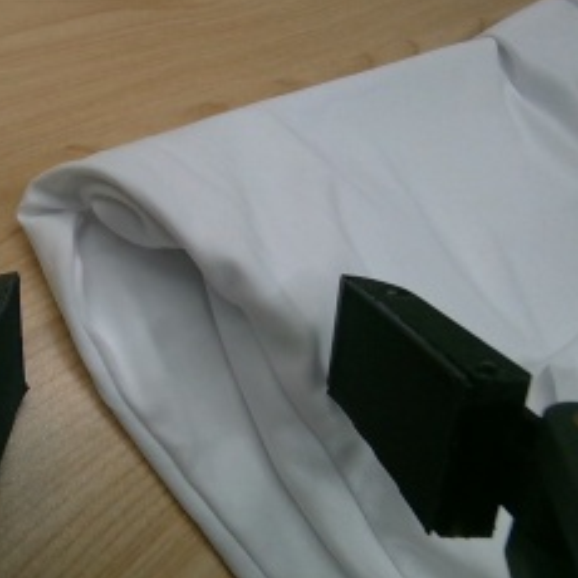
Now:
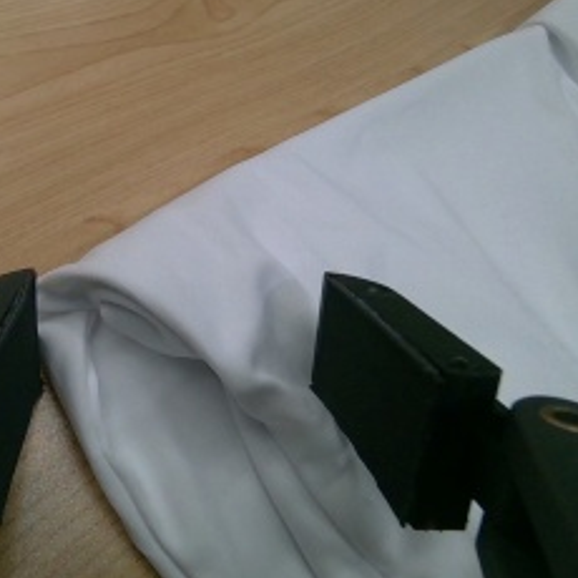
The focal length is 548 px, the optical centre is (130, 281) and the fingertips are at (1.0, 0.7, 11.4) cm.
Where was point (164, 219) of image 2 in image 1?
[153, 144]
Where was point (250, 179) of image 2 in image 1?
[230, 128]
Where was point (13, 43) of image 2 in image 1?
out of view
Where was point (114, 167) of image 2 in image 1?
[94, 106]
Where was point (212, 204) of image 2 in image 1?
[195, 143]
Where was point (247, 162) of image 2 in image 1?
[227, 113]
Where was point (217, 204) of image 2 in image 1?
[200, 143]
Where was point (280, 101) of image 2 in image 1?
[245, 69]
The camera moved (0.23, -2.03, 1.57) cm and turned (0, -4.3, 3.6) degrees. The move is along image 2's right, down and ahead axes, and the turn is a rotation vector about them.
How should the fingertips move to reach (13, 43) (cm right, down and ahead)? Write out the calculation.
In image 1: out of view, so can't triangulate
Estimated depth: about 16.2 cm
Right of the camera = (x - centre x) * depth / focal length = (13 - 130) * 16.2 / 548 = -3.5 cm
Down from the camera = (y - centre y) * depth / focal length = (43 - 281) * 16.2 / 548 = -7.0 cm
Offset = (right, down, depth) - fingertips = (-3.5, -7.0, 16.2) - (1.0, 0.7, 11.4) = (-4.5, -7.7, 4.8) cm
If I closed now, would that point be between the fingertips? no
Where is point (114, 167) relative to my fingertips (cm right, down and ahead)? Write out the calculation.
In image 1: (94, 106)
Lens distortion: small
Corrected for the turn = (94, 106) rotated by (0, 4.3, -3.6) degrees = (124, 108)
Parallax in y = 108 - 167 = -59 px
Pixels from centre = 108 - 281 = -173 px
Depth = (focal length * move down - pixels from centre * move ahead) / parallax = (548 * (-2.03) - (-173) * 1.57) / (-59) = (-1112.44 - (-271.61)) / (-59) = -840.83 / (-59) = 14.3 cm
Right of the camera = (x - centre x) * depth / focal length = (114 - 130) * 14.3 / 548 = -0.4 cm
Down from the camera = (y - centre y) * depth / focal length = (167 - 281) * 14.3 / 548 = -3.0 cm
Offset = (right, down, depth) - fingertips = (-0.4, -3.0, 14.3) - (1.0, 0.7, 11.4) = (-1.4, -3.7, 2.9) cm
If I closed now, would that point be between the fingertips? no
